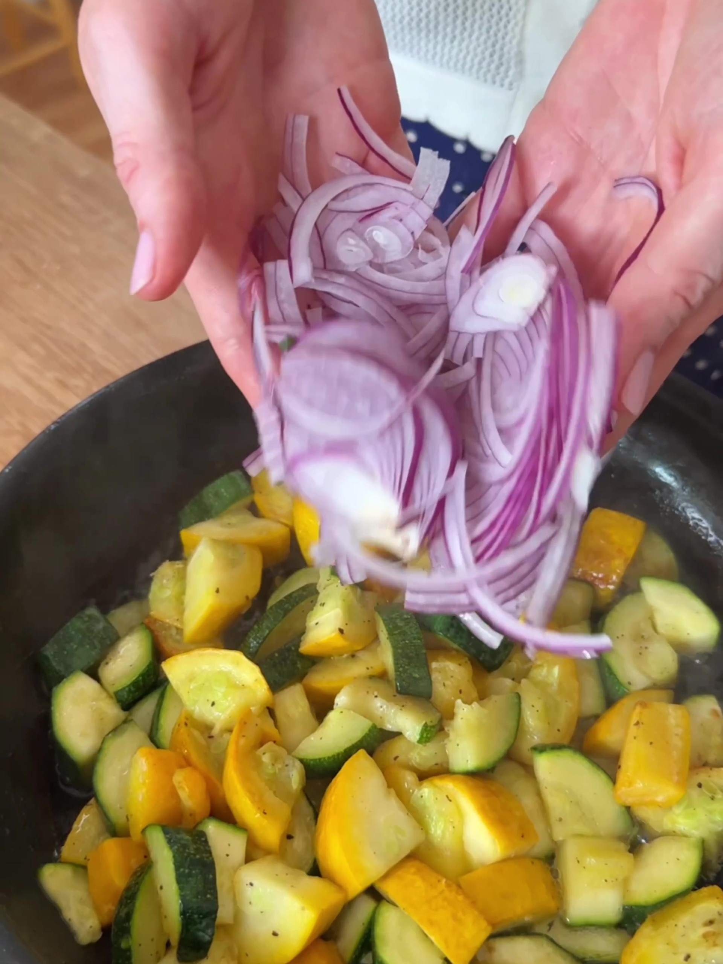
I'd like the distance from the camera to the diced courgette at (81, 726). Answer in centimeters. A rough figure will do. 39 cm or so.
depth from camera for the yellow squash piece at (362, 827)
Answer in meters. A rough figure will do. Somewhere near 0.36 m.
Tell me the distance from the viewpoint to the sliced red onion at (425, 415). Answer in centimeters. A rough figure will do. Depth: 35 cm.
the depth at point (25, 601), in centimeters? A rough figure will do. Depth: 40 cm.
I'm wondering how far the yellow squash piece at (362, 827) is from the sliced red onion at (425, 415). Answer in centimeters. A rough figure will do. approx 12 cm
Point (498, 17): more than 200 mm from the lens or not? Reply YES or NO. YES
